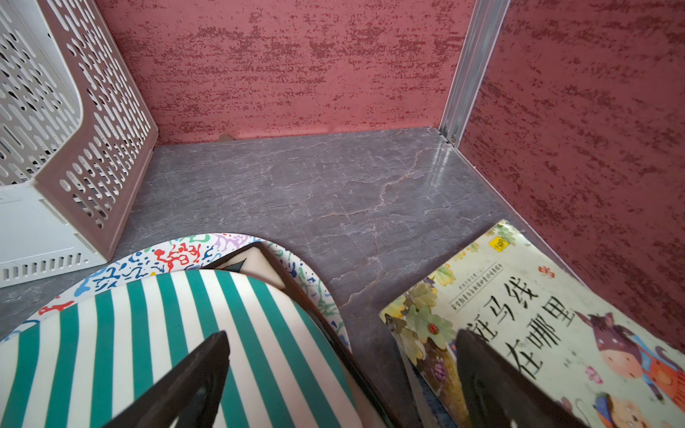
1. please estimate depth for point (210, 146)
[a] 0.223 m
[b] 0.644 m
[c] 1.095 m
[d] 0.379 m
[d]
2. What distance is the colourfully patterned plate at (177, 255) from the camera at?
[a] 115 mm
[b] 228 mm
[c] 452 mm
[b]
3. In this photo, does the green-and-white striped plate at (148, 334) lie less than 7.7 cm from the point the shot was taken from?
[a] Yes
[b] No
[b]
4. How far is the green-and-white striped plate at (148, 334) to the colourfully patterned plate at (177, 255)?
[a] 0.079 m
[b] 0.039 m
[a]
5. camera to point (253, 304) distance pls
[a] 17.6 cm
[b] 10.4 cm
[a]
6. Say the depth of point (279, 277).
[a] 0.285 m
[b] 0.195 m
[b]
